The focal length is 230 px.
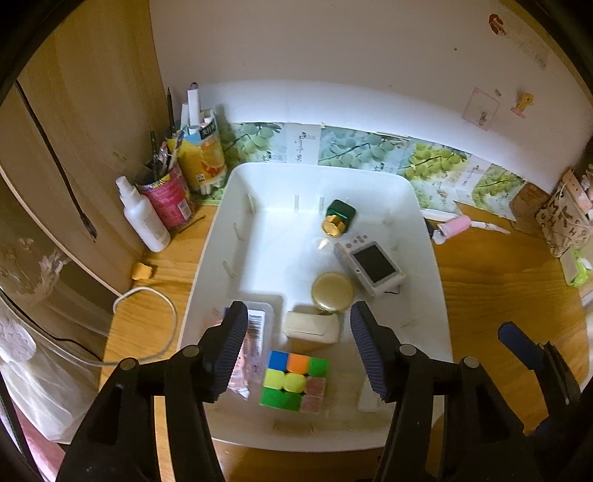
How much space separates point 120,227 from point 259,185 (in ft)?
0.686

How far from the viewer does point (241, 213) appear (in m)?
0.304

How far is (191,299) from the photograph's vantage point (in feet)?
0.606

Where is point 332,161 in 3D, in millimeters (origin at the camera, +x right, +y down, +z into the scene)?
(66, -161, 397)

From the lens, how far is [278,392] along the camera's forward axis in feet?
0.553

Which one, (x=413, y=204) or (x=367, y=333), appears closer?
(x=367, y=333)

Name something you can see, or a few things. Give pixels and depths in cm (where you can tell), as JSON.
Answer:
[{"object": "barcode label", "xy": [257, 326], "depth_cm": 22.1}, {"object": "yellow juice carton", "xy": [202, 156], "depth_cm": 30.5}, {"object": "wooden desk", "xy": [493, 281]}, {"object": "white plastic bin", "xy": [426, 237], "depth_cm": 24.4}, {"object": "gold cap", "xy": [334, 227], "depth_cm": 30.8}, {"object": "round gold tin", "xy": [331, 292], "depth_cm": 26.7}]

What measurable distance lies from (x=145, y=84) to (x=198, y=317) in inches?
13.44

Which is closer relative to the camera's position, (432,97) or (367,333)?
(367,333)

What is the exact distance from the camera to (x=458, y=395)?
4.8cm

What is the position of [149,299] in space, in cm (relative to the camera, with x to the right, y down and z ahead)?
(-20.9, 7.2, 26.7)

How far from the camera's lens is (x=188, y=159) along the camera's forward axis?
29.9 centimetres

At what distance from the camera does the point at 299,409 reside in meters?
0.161

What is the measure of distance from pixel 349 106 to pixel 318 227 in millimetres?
202

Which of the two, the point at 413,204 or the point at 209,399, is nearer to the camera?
the point at 209,399

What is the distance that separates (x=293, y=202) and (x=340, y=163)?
0.139 m

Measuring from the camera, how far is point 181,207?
312mm

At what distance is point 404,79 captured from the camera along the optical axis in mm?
246
